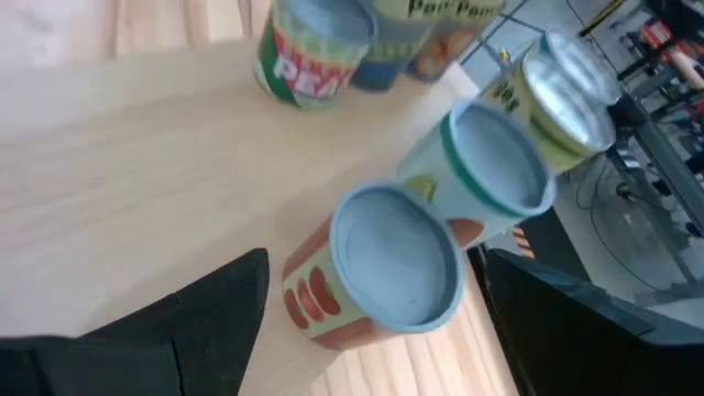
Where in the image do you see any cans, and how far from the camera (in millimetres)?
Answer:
384,270, 147 mm
